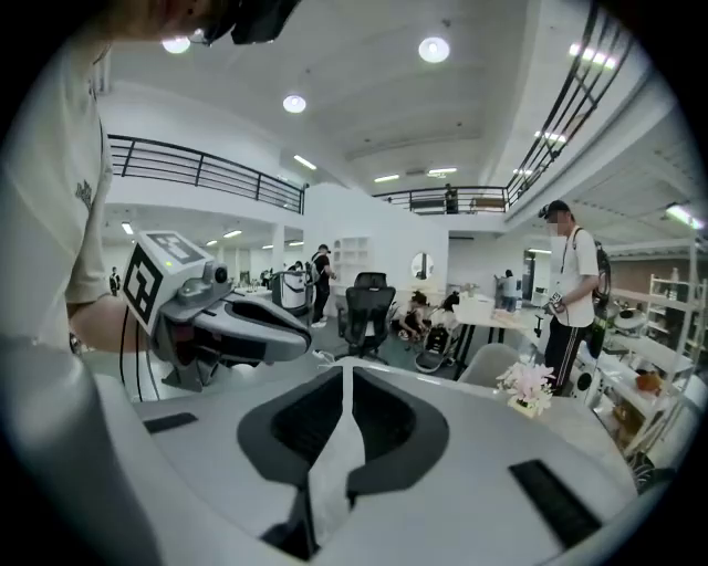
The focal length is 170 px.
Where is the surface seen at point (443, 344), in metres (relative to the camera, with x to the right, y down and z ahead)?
(1.216, 0.762, 1.966)

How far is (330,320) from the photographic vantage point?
3.76 metres

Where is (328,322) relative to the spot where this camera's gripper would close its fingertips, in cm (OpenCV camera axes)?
(-48.6, 74.1, 351.6)

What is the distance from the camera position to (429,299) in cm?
312.1

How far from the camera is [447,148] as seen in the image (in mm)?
4372

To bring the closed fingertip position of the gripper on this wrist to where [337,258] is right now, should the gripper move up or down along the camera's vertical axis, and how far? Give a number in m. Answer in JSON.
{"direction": "up", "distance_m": 0.761}

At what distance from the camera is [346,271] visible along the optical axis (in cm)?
403.5

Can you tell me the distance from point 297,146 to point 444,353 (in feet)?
22.11

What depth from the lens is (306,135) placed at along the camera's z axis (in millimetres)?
4405

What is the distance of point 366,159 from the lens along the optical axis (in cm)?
588.5

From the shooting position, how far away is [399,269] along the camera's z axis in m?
3.49

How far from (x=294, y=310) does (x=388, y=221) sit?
9.770ft

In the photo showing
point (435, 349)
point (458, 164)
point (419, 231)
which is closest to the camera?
point (435, 349)

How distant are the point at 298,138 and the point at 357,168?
3.11m

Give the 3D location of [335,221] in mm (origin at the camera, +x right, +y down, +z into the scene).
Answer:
(-381, -1692, 4183)

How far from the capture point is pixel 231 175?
2971 millimetres

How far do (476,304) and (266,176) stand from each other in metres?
5.07

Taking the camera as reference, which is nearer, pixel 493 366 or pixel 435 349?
pixel 493 366

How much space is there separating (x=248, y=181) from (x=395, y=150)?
518.9cm

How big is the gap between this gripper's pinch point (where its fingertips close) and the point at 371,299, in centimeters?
153.5

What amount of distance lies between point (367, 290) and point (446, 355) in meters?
1.44

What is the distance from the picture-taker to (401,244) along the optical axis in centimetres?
344.1

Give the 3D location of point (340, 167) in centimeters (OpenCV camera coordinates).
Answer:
(-42.5, -498.8, 612.8)

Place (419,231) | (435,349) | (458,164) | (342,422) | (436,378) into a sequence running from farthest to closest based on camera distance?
(458,164) → (419,231) → (435,349) → (436,378) → (342,422)

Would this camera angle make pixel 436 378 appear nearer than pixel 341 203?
Yes

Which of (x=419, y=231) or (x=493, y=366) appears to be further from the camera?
(x=419, y=231)

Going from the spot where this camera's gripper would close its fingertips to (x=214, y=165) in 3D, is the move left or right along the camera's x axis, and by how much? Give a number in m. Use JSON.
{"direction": "left", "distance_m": 2.880}
